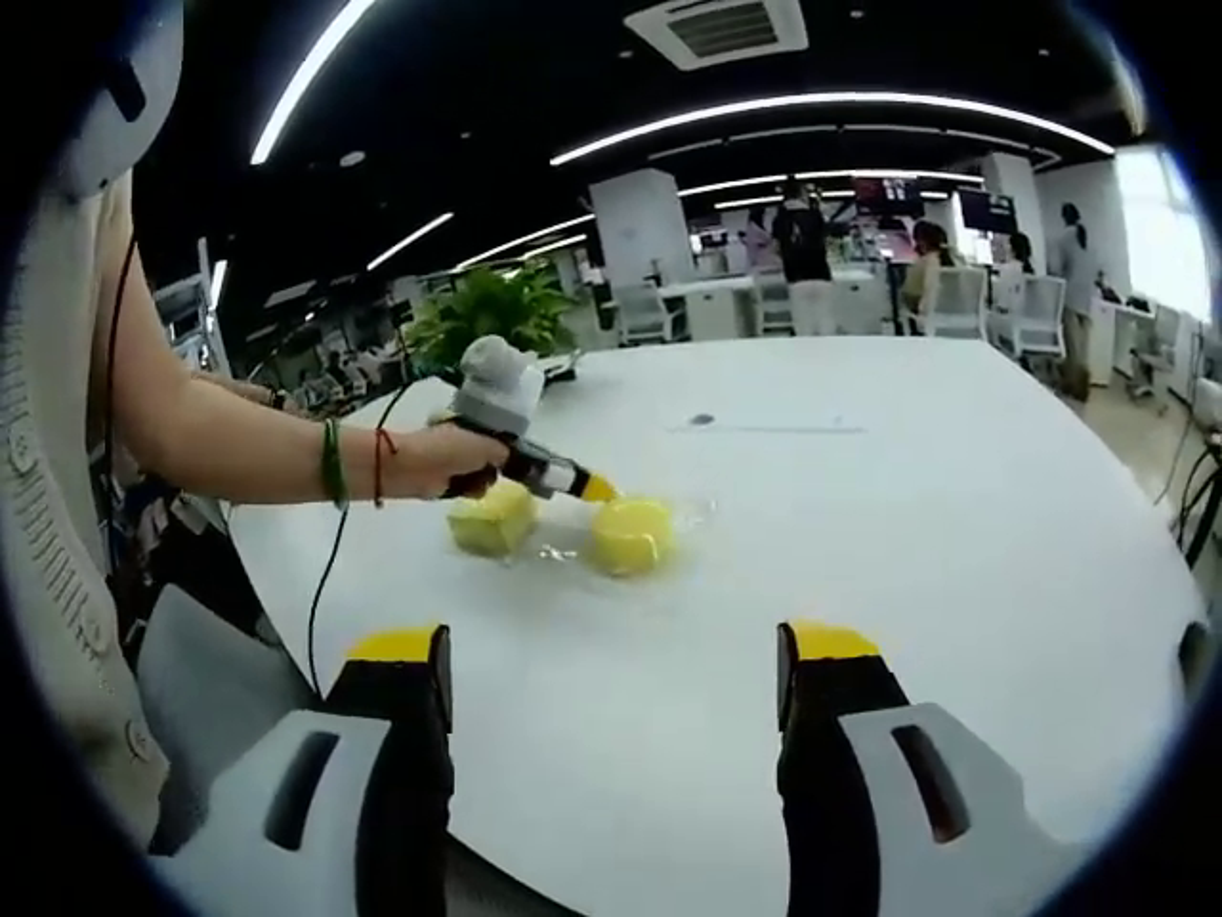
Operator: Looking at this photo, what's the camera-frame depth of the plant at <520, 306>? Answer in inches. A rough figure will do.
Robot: 31 in.
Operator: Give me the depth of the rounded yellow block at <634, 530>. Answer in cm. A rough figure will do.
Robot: 35 cm.
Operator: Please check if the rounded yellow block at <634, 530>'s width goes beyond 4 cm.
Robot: Yes.
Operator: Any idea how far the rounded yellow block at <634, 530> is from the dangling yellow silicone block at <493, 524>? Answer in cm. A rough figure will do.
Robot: 16 cm.
